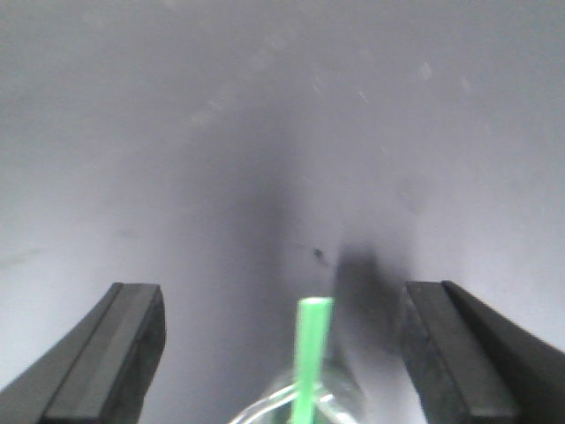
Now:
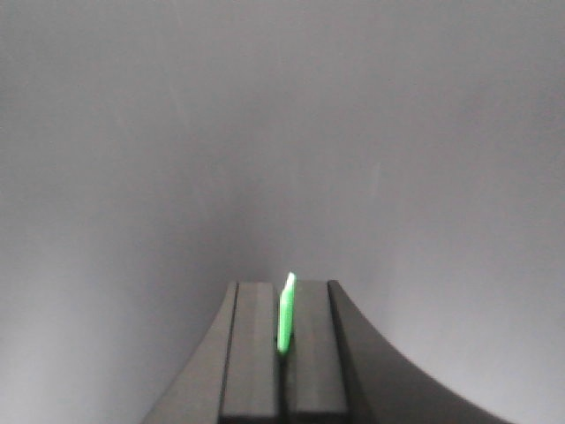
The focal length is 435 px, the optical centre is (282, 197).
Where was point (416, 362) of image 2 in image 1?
[523, 277]
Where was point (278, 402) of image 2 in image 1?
on the gripper
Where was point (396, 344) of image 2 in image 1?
[492, 252]
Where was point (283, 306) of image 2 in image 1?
moved
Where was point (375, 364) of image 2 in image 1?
on the gripper
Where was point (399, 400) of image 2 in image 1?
on the gripper
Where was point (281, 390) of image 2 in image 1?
on the gripper
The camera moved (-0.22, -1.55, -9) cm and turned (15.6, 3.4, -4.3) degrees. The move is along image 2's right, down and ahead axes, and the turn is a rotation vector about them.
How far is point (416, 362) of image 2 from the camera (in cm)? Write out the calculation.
Same point in image 1: (523, 277)
Lens distortion: small
Without the rotation = (523, 277) rotated by (-15.6, -3.4, 4.3) degrees = (500, 423)
Disparity in x = 500 - 416 = 84 px
Pixels from centre = 500 - 282 = 218 px
Depth = (focal length * move right - pixels from centre * move ahead) / disparity = (435 * (-0.22) - 218 * (-9)) / 84 = (-95.7 - (-1962)) / 84 = 1866.3 / 84 = 22.2 cm
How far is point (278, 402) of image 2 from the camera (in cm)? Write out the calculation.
Same point in image 1: it moves with the camera, so can't triangulate
Depth by eye: about 7.6 cm
